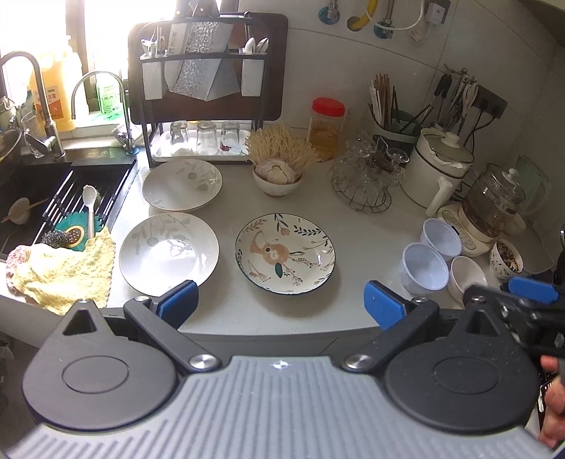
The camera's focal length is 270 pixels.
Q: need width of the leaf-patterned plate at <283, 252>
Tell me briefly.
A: 18.3 centimeters
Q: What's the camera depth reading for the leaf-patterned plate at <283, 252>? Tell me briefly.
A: Approximately 49.8 centimeters.
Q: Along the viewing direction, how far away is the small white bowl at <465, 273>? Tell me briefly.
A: About 50.7 centimeters from the camera.
